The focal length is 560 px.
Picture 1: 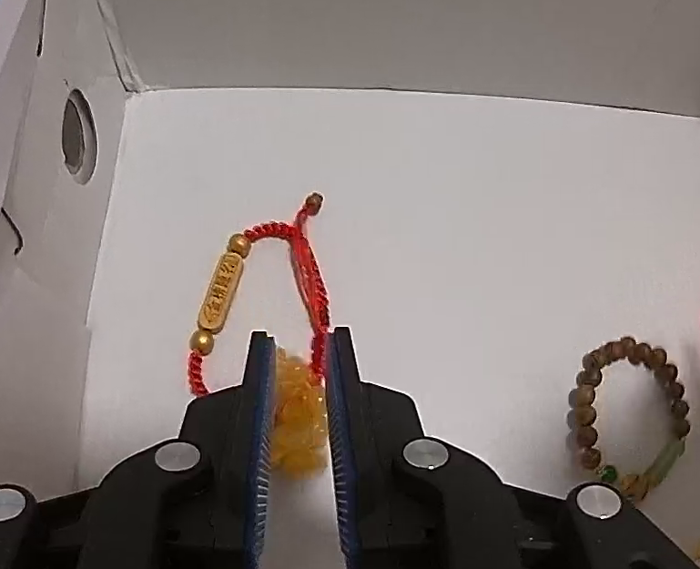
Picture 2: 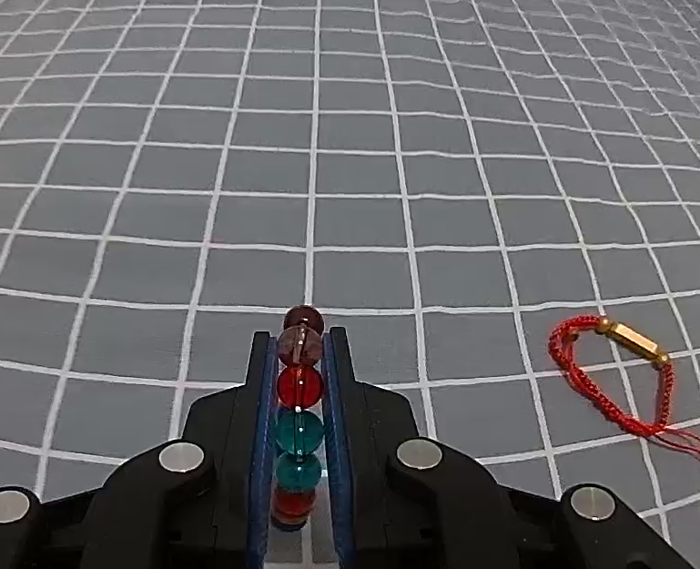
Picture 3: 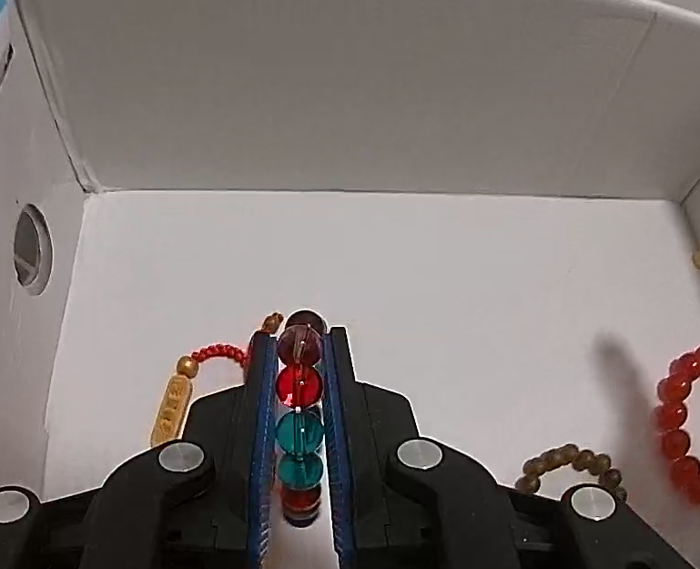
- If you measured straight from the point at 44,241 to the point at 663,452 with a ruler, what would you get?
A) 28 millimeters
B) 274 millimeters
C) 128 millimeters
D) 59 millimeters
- B)
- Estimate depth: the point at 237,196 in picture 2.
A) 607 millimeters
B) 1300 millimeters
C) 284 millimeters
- C)
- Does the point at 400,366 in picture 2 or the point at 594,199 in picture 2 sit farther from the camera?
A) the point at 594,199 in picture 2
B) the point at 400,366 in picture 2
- A)
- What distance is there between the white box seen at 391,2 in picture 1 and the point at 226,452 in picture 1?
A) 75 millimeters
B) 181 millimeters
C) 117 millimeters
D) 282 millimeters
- B)
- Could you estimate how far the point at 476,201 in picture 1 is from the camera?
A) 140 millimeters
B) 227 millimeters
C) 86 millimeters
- B)
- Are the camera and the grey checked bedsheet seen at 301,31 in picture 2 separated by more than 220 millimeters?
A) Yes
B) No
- A)
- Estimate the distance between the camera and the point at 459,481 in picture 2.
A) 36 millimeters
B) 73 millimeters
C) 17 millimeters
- B)
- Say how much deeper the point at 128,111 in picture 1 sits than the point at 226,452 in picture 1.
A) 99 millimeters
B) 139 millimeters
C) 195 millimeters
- B)
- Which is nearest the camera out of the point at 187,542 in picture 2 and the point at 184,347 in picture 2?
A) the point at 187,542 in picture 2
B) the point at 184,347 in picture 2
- A)
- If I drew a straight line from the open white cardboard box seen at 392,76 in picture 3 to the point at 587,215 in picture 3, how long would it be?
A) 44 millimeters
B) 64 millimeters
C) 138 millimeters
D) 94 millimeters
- C)
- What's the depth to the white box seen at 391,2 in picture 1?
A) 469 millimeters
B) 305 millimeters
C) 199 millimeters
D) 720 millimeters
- C)
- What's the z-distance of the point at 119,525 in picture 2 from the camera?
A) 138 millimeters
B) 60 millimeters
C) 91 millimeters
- B)
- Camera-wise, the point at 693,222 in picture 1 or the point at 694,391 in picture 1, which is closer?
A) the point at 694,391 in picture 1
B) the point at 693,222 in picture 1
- A)
